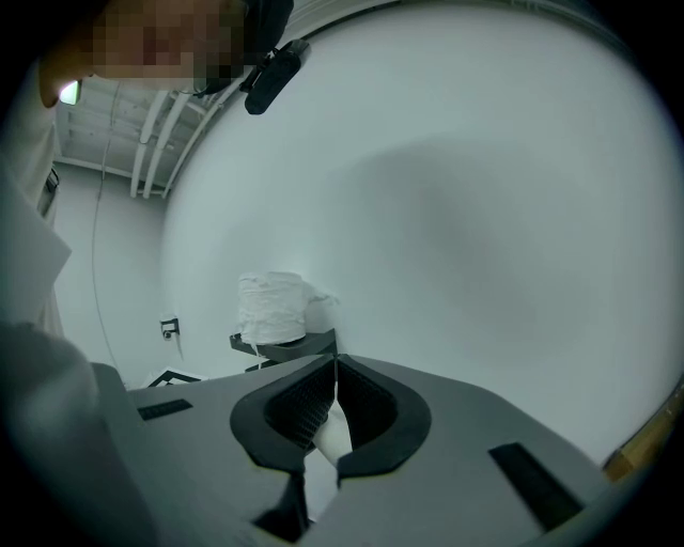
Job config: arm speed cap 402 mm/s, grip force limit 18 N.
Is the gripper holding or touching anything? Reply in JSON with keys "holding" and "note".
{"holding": null, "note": "no clear grasp; something pale shows through the gap between the jaws, but contact can't be confirmed"}
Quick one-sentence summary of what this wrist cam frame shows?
A fisheye view over a gripper with dark jaws, facing a pale wall with a white roll-like object on a dark support, and a person with a blurred face leaning in at the upper left.
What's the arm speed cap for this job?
402 mm/s
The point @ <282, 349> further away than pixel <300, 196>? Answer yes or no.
no
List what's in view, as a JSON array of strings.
["gripper with dark ridged jaws", "white roll-like object", "dark support under the white object", "pale wall", "person with blurred face", "black device near the person's head", "wall outlet", "hanging cable", "ceiling pipes"]
